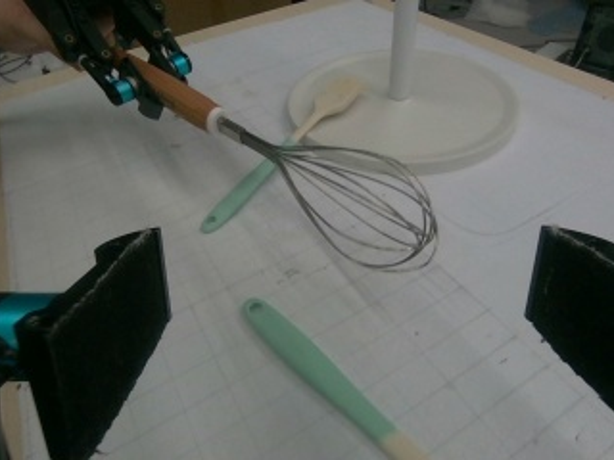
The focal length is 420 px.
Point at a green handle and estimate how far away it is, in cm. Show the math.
Position in the image: (296, 349)
Edges: (307, 381), (329, 359)
Apparent size = √((329 - 307)² + (381 - 359)²) = 31 px
Actual size ≈ 1.6 cm
Distance from the camera = focal length · actual size / apparent size = 420 · 1.6 / 31 = 21.7 cm
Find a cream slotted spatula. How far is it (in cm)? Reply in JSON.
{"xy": [334, 100], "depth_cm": 36.6}
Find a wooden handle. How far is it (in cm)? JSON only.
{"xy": [183, 100], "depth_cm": 26.4}
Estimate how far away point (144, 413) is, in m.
0.21
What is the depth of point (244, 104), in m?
0.42
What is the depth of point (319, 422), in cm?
19.7
